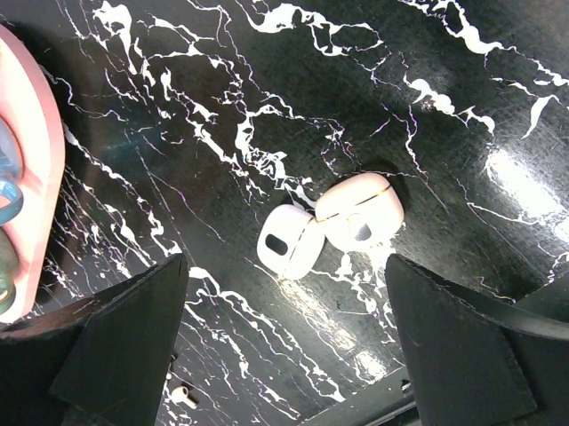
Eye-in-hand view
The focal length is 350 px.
From the camera's viewpoint, the closer of the spot at pixel (504, 95) and the spot at pixel (347, 374) is the spot at pixel (504, 95).
Measured from the camera, the spot at pixel (503, 313) is 8 cm away.
The spot at pixel (441, 92) appears at a camera distance of 20 cm.
The picture puts the spot at pixel (228, 301) at a depth of 32 cm.
Of the spot at pixel (327, 107) and the spot at pixel (546, 39), the one in front from the camera's view is the spot at pixel (546, 39).
The Euclidean distance from the spot at pixel (327, 107) to the spot at pixel (228, 301) measures 19 cm.
A string stretched from the spot at pixel (441, 92) to the spot at pixel (546, 39) would measure 5 cm.
The distance separating the spot at pixel (504, 95) and the spot at pixel (347, 374) is roughly 24 cm.
